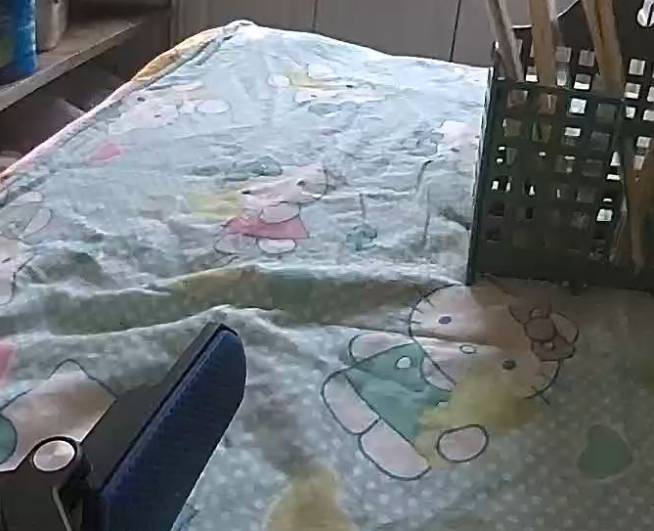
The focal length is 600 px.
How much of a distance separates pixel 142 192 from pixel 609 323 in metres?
0.280

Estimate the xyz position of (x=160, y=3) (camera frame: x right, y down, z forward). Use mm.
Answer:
(-529, -736, 1629)

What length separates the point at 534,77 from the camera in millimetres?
313

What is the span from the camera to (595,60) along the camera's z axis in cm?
30.4

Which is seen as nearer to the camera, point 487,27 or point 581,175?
point 581,175

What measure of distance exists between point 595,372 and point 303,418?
0.128m

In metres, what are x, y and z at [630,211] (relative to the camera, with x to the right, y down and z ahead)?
(0.151, -0.025, 0.275)

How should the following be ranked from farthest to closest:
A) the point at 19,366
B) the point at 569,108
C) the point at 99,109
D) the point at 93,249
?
the point at 99,109 > the point at 93,249 > the point at 569,108 > the point at 19,366

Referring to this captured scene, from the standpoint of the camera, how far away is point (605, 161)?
263 mm

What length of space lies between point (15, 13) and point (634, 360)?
108.6 centimetres

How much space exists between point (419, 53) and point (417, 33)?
0.059m

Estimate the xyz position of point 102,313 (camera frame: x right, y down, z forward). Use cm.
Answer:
(-10.6, 2.5, 26.7)

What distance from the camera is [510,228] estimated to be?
0.294 metres

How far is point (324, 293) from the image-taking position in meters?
0.287

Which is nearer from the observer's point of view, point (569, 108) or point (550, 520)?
point (550, 520)

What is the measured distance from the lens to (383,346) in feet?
0.855

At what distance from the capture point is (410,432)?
0.726 feet

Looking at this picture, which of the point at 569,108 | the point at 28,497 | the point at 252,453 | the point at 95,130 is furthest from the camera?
the point at 95,130

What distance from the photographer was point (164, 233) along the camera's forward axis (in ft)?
1.077

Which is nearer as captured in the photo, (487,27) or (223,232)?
(223,232)

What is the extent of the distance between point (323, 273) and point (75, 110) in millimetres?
1156

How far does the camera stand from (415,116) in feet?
1.653

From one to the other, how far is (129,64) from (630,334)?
169.6cm
